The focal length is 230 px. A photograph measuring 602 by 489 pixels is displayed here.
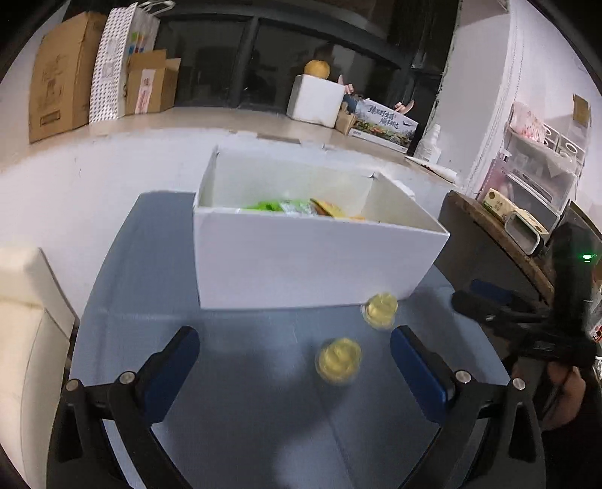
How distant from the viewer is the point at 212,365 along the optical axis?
7.27 inches

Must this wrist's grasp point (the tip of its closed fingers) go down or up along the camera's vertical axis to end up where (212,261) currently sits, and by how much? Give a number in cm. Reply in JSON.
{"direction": "up", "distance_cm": 3.4}

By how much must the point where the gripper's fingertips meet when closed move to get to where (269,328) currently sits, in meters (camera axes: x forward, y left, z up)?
(0.101, 0.029, -0.035)

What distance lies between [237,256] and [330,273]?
94mm

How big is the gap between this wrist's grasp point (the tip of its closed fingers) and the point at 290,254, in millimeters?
81

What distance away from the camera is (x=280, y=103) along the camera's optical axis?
0.804m

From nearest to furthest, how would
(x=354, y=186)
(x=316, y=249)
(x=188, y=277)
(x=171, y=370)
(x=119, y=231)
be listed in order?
(x=171, y=370)
(x=316, y=249)
(x=188, y=277)
(x=119, y=231)
(x=354, y=186)

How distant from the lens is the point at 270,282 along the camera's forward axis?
220 mm

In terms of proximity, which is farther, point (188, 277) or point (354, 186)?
point (354, 186)

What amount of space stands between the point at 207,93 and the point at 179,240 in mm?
766

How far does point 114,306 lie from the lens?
0.192m

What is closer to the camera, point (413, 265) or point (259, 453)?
point (259, 453)

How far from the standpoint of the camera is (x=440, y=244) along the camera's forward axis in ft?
0.810

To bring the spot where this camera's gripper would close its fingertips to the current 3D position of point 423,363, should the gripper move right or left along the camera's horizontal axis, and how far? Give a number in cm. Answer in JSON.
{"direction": "right", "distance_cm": 5.0}

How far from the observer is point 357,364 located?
0.220 m

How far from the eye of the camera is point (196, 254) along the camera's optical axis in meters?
0.179

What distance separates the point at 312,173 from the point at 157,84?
1.920 ft

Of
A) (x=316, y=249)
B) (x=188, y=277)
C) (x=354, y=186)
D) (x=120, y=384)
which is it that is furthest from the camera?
(x=354, y=186)

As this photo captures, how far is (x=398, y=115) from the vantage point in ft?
2.268

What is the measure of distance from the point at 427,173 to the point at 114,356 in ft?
2.661

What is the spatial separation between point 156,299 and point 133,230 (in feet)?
0.505

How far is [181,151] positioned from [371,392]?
1.551 ft

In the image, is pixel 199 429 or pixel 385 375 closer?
pixel 199 429

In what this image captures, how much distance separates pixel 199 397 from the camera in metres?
0.158

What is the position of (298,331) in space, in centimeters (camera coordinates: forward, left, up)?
(23.8, -0.2, -7.5)

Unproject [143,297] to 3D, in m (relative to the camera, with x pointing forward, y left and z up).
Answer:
(0.215, 0.171, -0.041)

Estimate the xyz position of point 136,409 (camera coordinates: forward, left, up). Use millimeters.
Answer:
(48, 50, -47)
